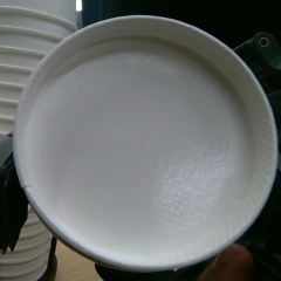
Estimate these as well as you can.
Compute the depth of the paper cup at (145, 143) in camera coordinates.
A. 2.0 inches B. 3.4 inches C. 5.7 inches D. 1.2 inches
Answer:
B. 3.4 inches
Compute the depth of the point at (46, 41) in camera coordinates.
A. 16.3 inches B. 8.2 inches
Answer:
B. 8.2 inches
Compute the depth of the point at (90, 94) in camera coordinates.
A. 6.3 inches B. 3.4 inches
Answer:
B. 3.4 inches
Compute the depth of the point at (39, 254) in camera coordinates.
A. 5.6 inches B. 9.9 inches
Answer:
B. 9.9 inches
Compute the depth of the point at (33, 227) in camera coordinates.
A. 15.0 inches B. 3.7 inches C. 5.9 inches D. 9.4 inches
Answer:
D. 9.4 inches
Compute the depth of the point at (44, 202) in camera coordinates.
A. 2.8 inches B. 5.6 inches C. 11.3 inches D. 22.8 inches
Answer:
A. 2.8 inches
